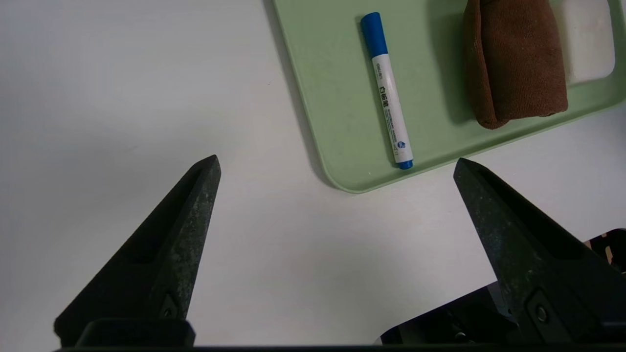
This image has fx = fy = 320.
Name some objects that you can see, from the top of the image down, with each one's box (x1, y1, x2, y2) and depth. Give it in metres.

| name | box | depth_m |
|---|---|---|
| green tray | [274, 0, 626, 193] | 0.289 |
| brown cloth | [463, 0, 568, 129] | 0.269 |
| white plastic object | [551, 0, 615, 86] | 0.318 |
| blue and white marker | [361, 12, 413, 170] | 0.283 |

